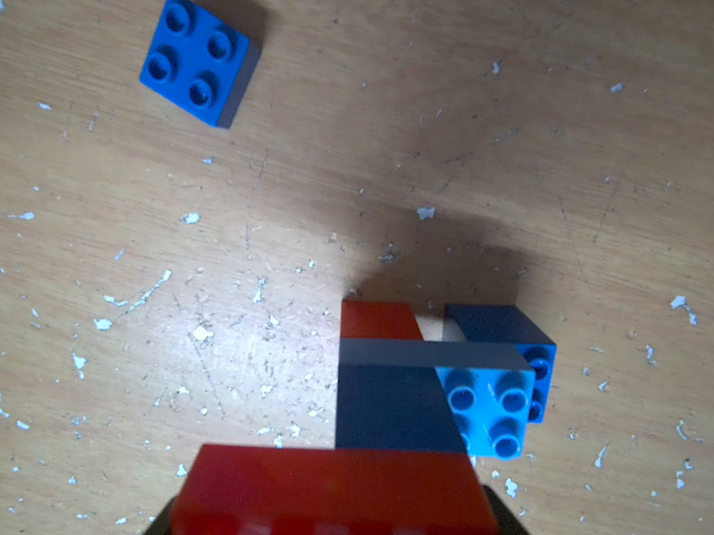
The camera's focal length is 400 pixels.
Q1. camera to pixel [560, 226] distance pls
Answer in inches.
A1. ~7.1 inches

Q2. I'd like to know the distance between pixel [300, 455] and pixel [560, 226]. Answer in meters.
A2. ~0.150 meters

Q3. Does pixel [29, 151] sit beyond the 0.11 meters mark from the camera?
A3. yes

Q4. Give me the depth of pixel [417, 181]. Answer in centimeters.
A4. ~17.3 centimeters

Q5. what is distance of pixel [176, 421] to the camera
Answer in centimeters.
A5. ~19.7 centimeters

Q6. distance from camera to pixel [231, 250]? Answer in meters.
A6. ~0.177 meters

